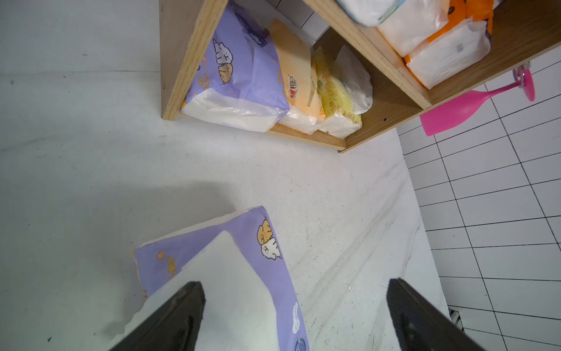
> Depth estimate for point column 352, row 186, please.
41.5 centimetres
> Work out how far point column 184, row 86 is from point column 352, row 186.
34.6 centimetres
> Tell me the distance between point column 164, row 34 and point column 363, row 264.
42.8 centimetres
